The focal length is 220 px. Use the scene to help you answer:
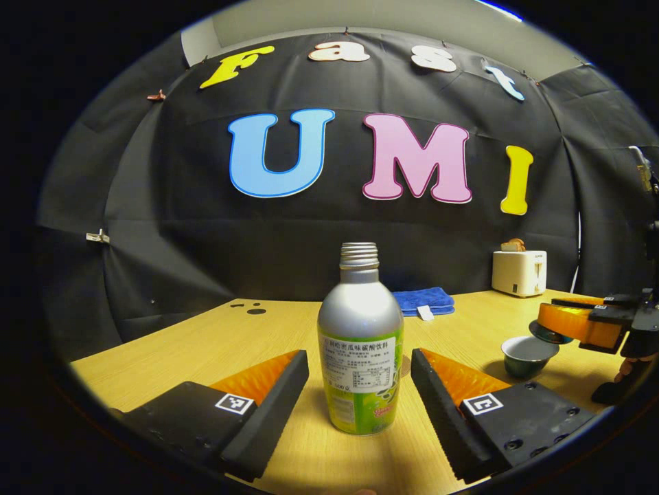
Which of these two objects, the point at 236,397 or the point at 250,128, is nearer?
the point at 236,397

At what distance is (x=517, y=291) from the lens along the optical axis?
19.10 inches

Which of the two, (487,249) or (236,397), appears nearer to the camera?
(236,397)

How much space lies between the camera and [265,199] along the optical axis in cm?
53.5

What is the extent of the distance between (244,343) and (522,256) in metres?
0.759

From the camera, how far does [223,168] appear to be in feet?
1.729

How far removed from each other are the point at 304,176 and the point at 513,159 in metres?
0.702

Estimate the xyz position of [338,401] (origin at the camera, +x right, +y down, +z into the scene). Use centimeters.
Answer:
(0.1, 12.1, 11.8)

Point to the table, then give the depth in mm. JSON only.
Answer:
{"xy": [210, 344], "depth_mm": 306}

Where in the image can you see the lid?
[548, 335]

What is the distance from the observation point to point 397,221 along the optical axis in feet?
1.796

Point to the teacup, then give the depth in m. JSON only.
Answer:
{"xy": [529, 354], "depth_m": 0.143}

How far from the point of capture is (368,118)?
1.649 ft

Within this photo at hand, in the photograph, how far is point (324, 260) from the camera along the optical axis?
558mm

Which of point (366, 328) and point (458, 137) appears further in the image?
point (458, 137)

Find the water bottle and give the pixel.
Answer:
[361,344]

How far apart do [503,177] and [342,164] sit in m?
0.535

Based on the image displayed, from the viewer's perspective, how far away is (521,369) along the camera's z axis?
0.128 metres

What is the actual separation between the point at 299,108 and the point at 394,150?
305mm

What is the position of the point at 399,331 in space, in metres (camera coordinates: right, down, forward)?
(0.042, 0.058, 0.120)

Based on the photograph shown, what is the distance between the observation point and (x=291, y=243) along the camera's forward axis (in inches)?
21.76
